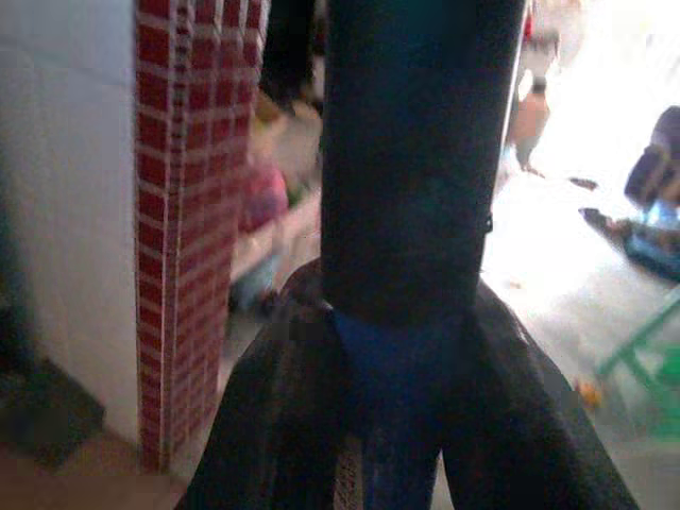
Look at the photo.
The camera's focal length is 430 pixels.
Quick one: depth of the spot at pixel [244, 49]? 0.58 metres
Which is closer to where the photo was taken from, the spot at pixel [167, 187] or the spot at pixel [355, 406]? the spot at pixel [355, 406]
the depth at the spot at pixel [163, 187]? 0.55 metres
is the spot at pixel [423, 366] nearer to camera compared to the spot at pixel [221, 18]
Yes or no? yes
